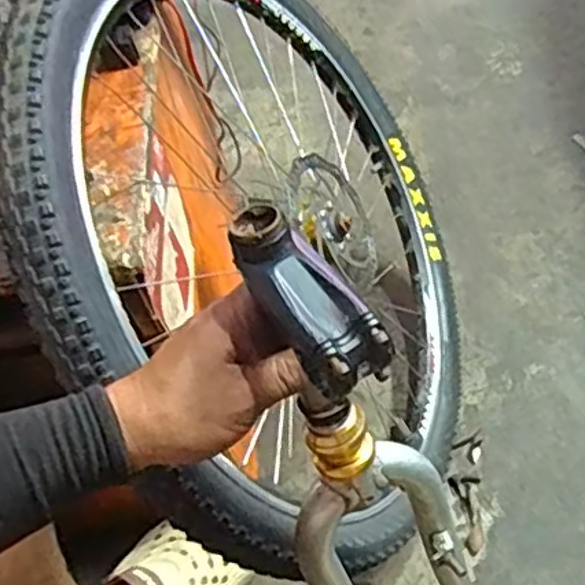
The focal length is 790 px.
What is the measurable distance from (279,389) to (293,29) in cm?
58.6

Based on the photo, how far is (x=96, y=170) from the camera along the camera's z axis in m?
0.662

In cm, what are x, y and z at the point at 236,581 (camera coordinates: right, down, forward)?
(-6.0, 32.4, 88.5)

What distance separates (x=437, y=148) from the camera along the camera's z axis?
127.9 centimetres

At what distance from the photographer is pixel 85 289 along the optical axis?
1.773ft

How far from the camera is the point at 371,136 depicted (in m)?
1.016

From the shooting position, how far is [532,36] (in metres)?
1.428

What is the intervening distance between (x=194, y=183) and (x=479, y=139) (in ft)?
2.062

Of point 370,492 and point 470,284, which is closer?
point 370,492

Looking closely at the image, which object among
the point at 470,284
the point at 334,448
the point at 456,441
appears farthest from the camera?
the point at 470,284

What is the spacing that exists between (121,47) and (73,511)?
1.558 feet

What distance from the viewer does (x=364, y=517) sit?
29.56 inches

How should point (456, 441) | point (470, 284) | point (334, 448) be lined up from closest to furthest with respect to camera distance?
point (334, 448)
point (456, 441)
point (470, 284)

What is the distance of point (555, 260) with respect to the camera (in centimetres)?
111.2

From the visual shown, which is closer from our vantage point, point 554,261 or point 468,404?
point 468,404

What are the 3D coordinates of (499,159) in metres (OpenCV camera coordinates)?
(0.334, -0.213, 1.247)

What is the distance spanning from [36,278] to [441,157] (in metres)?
0.859

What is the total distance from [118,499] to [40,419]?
0.441 metres

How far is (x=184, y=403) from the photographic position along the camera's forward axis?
0.448 meters

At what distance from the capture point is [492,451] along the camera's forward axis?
955 millimetres

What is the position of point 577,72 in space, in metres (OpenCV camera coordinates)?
(0.502, -0.387, 1.353)

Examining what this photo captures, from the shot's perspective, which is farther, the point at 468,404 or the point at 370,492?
the point at 468,404

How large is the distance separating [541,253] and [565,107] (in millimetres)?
324
